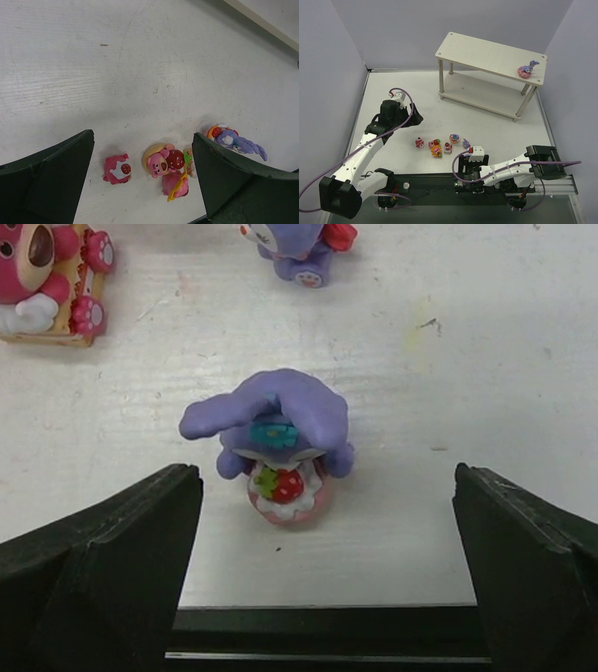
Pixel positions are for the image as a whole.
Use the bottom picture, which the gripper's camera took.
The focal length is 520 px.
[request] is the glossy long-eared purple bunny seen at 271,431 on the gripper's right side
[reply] No.
